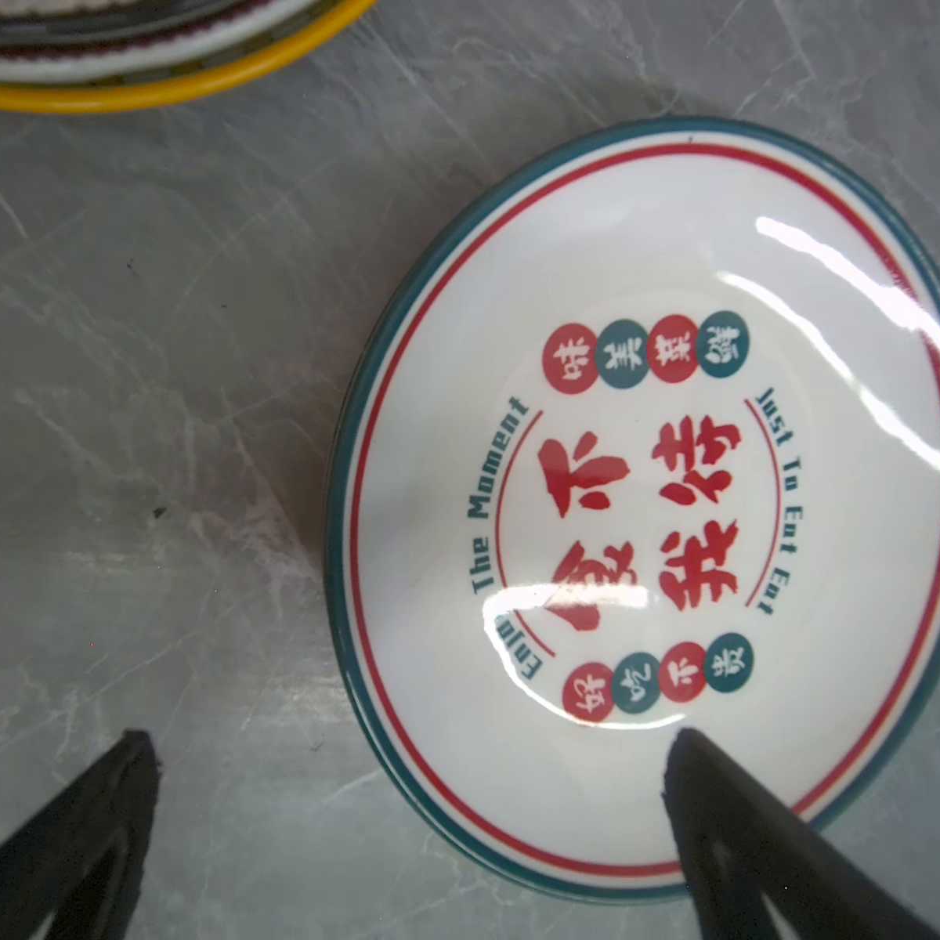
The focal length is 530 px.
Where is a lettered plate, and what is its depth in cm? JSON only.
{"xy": [658, 504], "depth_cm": 15.7}
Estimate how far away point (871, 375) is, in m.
0.154
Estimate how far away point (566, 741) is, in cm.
15.4
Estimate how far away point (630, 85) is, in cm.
15.7
